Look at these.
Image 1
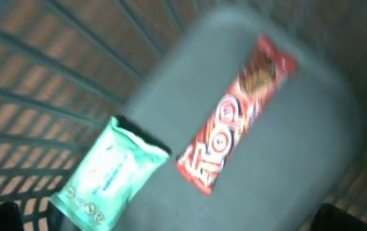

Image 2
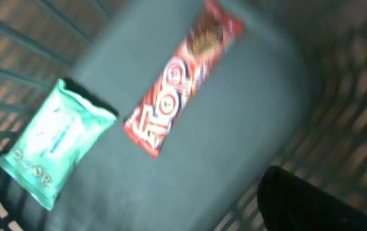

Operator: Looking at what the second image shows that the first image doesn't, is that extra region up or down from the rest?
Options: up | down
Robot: down
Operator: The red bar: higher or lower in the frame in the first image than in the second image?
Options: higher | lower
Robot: lower
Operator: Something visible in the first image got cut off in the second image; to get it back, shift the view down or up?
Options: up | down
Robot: up
